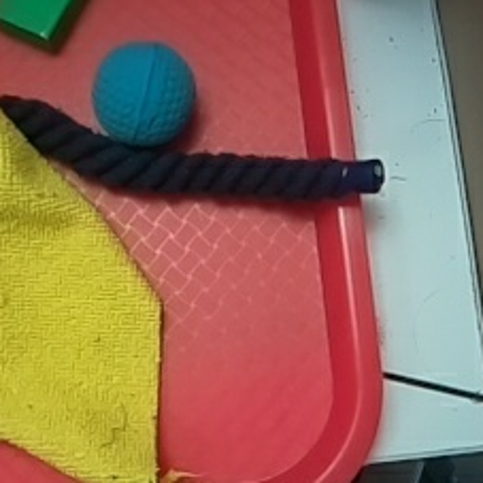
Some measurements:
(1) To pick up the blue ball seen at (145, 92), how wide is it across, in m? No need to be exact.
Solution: approximately 0.04 metres
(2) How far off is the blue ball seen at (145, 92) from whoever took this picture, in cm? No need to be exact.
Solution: approximately 26 centimetres
